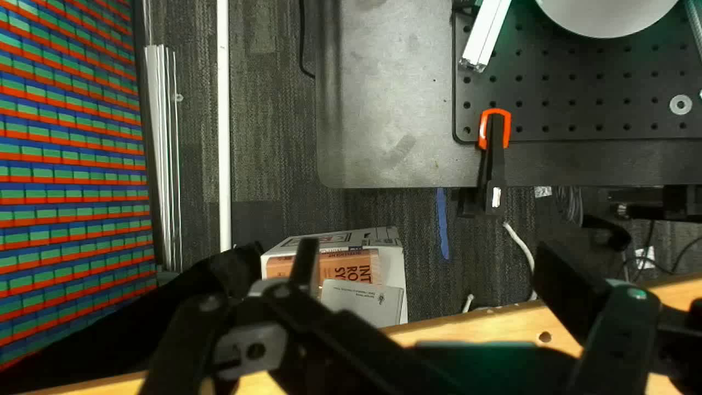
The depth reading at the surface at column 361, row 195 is 122.9cm.
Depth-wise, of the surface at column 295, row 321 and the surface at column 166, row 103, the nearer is the surface at column 295, row 321.
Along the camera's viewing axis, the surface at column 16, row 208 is 80.2cm out.
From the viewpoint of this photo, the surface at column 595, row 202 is 118.7cm away.
